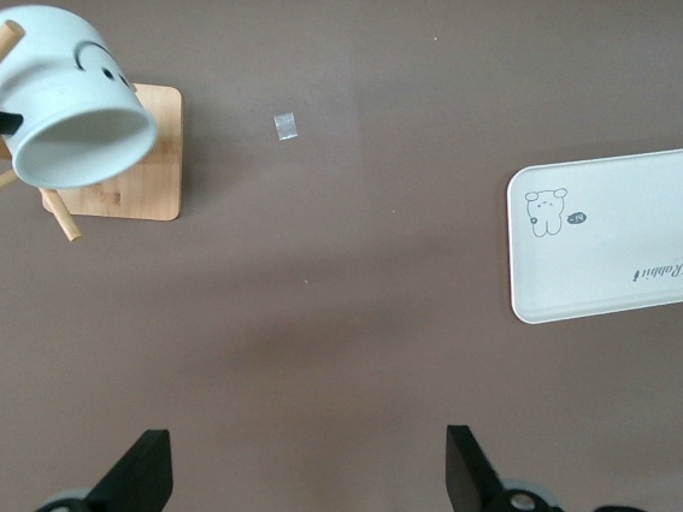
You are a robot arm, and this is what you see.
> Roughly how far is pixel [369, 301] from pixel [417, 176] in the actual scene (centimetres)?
17.8 centimetres
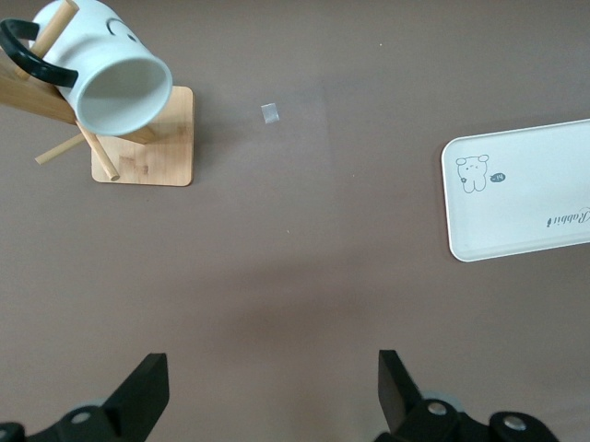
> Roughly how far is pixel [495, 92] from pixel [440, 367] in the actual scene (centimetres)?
50.4 centimetres
